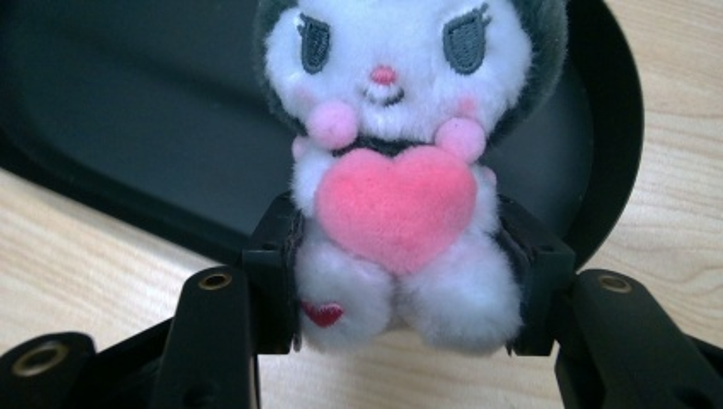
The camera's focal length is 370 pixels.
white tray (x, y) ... not in this picture
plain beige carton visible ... no
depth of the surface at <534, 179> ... 6.0 inches
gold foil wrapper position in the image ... no gold foil wrapper in view
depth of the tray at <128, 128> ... 6.6 inches
